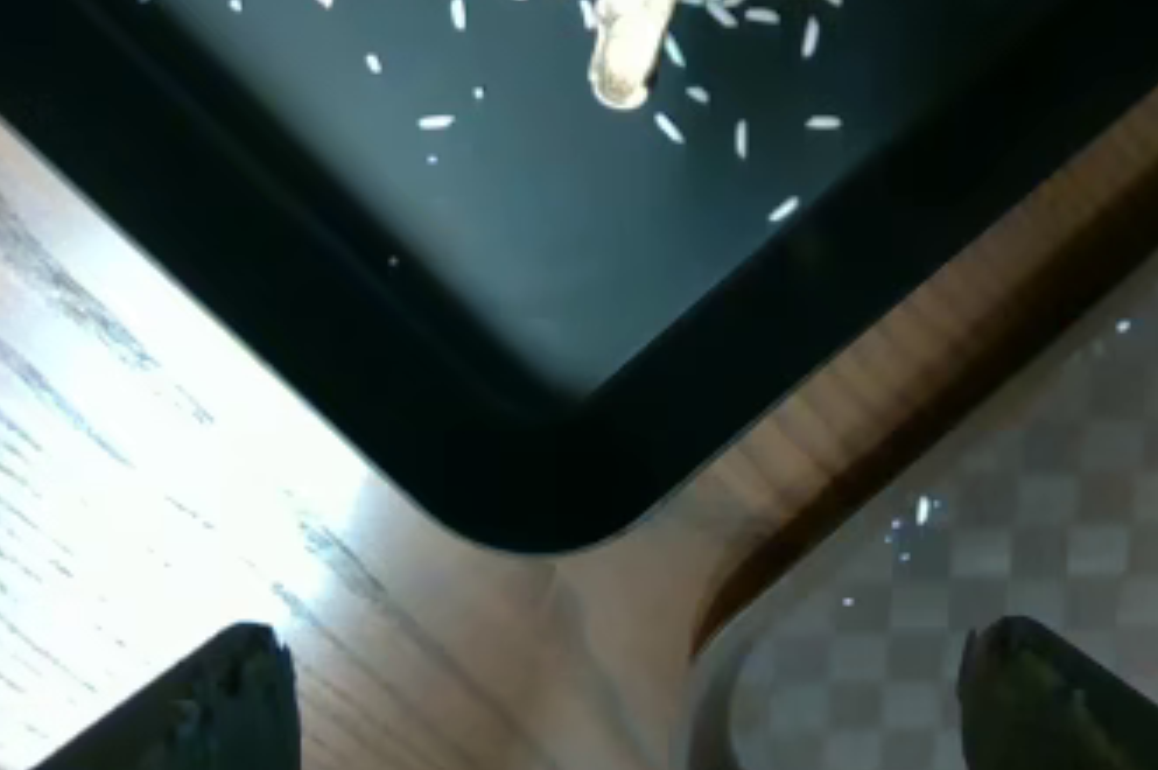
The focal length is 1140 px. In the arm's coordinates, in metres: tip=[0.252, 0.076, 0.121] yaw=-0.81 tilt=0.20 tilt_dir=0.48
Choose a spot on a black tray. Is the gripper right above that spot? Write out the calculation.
Black tray: at (537, 309)
Going straight down, the gripper lands at: (580, 277)
Offset right in the picture ≈ -0.009 m
Offset up in the picture ≈ -0.007 m
Picture right, in the arm's axes = (cos(yaw), sin(yaw)) = (cos(-0.81), sin(-0.81)) = (0.689, -0.724)
Picture up, in the arm's axes = (-sin(yaw), cos(yaw)) = (0.724, 0.689)
Move = offset right * picture right + offset up * picture up = -0.009 * (0.689, -0.724) + (-0.007) * (0.724, 0.689) = (-0.011, 0.002) m
New position = tip + move = (0.252, 0.076) + (-0.011, 0.002) = (0.241, 0.078) m
Distance to move = sqrt((-0.011)^2 + 0.002^2) = 0.011 m
Lined up (within 0.02 m)? 0.011 < 0.02, so yes
